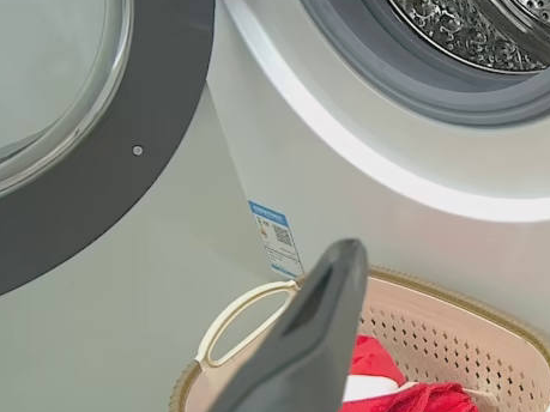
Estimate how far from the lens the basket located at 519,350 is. 17.8 in or so.
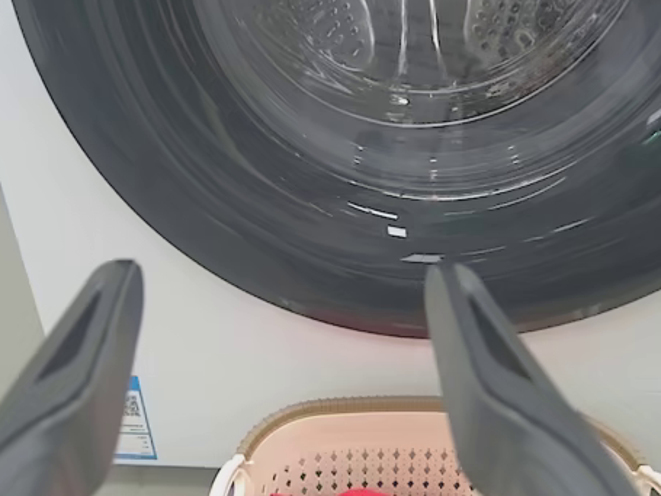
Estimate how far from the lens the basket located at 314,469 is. 20.9 in or so.
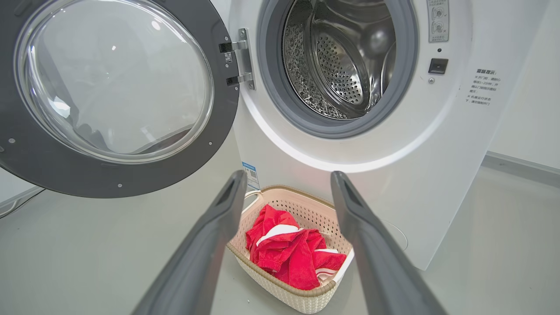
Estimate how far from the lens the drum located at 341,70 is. 28.9 in or so.
